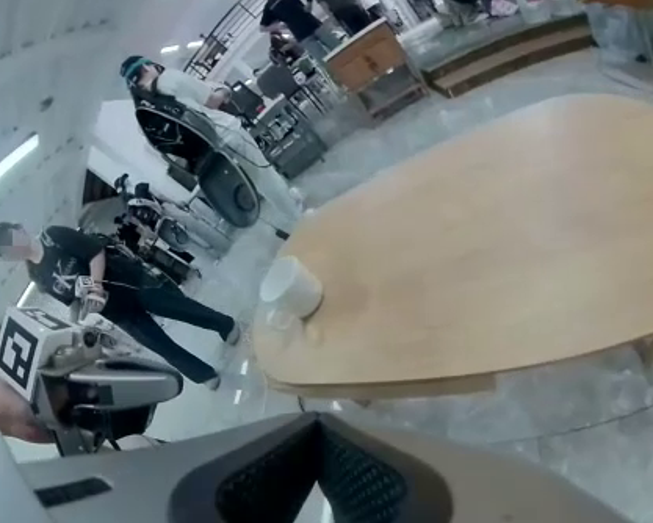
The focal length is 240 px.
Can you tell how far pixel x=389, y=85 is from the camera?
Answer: About 83.8 inches.
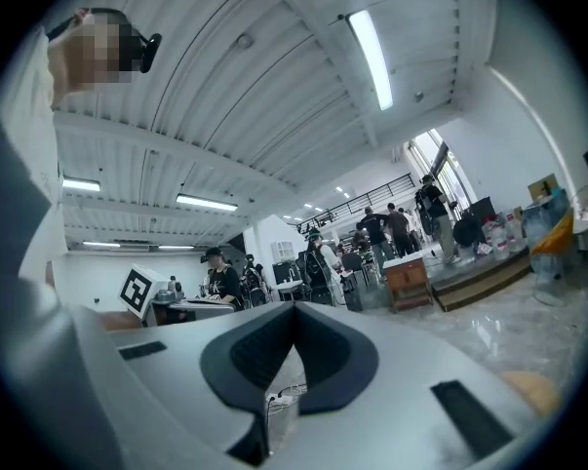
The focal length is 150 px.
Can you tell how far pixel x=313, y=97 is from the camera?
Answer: About 54.6 inches.
